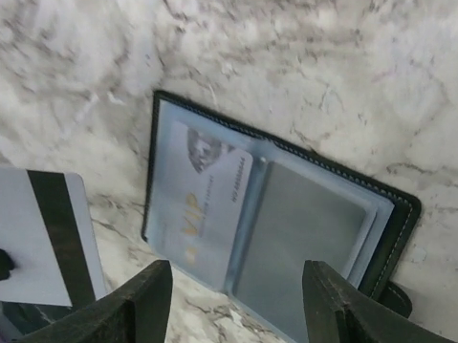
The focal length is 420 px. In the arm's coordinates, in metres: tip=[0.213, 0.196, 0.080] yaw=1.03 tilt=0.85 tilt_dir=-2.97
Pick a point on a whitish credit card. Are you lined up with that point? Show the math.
Whitish credit card: pixel (202, 185)
Where the gripper would land if lowered straight down: (316, 229)
Error right in the picture ≈ -0.068 m
Error up in the picture ≈ 0.014 m
Picture right, in the arm's axes = (cos(yaw), sin(yaw)) = (cos(1.03), sin(1.03)) = (0.515, 0.857)
Picture up, in the arm's axes = (-sin(yaw), cos(yaw)) = (-0.857, 0.515)
Move = error right * picture right + error up * picture up = -0.068 * (0.515, 0.857) + 0.014 * (-0.857, 0.515) = (-0.047, -0.051) m
New position = tip + move = (0.213, 0.196) + (-0.047, -0.051) = (0.166, 0.145) m
Length of the move = sqrt((-0.047)^2 + (-0.051)^2) = 0.069 m
Lined up (within 0.02 m)? 0.069 >= 0.02, so no
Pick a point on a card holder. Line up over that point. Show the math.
Card holder: pixel (258, 207)
Where the gripper would land if lowered straight down: (316, 229)
Error right in the picture ≈ -0.032 m
Error up in the picture ≈ 0.007 m
Picture right, in the arm's axes = (cos(yaw), sin(yaw)) = (cos(1.03), sin(1.03)) = (0.515, 0.857)
Picture up, in the arm's axes = (-sin(yaw), cos(yaw)) = (-0.857, 0.515)
Move = error right * picture right + error up * picture up = -0.032 * (0.515, 0.857) + 0.007 * (-0.857, 0.515) = (-0.022, -0.024) m
New position = tip + move = (0.213, 0.196) + (-0.022, -0.024) = (0.191, 0.172) m
Length of the move = sqrt((-0.022)^2 + (-0.024)^2) = 0.033 m
Lined up before moving (within 0.02 m)? 0.033 >= 0.02, so no
